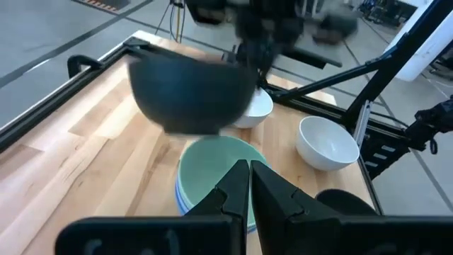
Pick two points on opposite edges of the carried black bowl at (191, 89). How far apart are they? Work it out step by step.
Physical size: about 7.5 cm
Opposite edges: (187, 134), (193, 58)
Size in the image = sqrt((193 - 187)^2 + (134 - 58)^2) = 76 px
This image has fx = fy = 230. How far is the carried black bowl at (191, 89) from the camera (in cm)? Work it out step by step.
Depth = focal length * physical size / size in the image = 230 * 7.5 / 76 = 22.7 cm
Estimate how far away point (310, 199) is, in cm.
6.8
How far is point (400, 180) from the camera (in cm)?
192.9
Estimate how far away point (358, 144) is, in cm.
65.1
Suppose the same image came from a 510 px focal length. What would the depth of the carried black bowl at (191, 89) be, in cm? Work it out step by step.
Depth = focal length * physical size / size in the image = 510 * 7.5 / 76 = 50.3 cm
